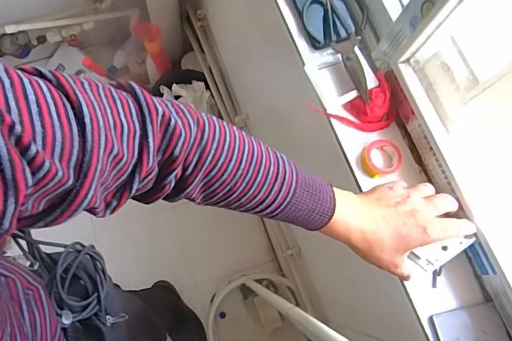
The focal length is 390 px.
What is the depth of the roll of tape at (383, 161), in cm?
58.4
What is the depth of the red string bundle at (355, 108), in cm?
59.5
